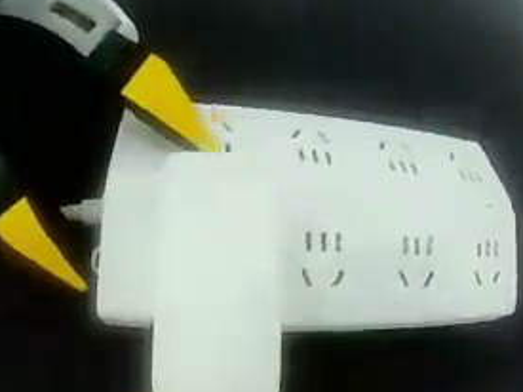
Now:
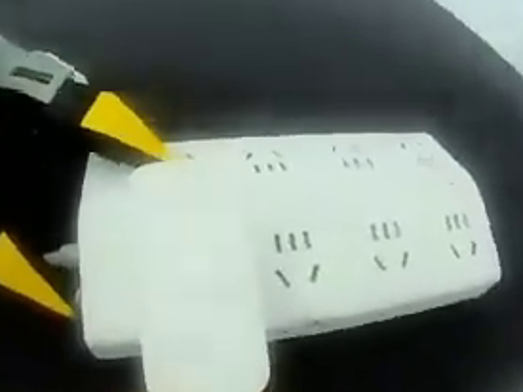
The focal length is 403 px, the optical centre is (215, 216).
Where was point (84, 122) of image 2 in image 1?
[125, 90]
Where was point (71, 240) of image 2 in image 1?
[94, 196]
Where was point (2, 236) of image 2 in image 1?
[22, 202]
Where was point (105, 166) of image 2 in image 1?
[141, 134]
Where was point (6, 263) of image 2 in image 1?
[23, 230]
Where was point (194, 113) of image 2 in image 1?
[245, 68]
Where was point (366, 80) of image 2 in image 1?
[433, 66]
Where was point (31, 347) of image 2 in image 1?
[42, 303]
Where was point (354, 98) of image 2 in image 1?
[417, 84]
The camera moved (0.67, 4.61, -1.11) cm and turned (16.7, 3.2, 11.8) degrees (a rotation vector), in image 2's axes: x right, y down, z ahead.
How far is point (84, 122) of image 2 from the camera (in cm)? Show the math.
Same point in image 1: (125, 90)
Lens distortion: too large to triangulate
Depth ~ 16.4 cm
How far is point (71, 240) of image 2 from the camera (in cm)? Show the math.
Same point in image 1: (94, 196)
Lens distortion: too large to triangulate
Depth ~ 18.9 cm
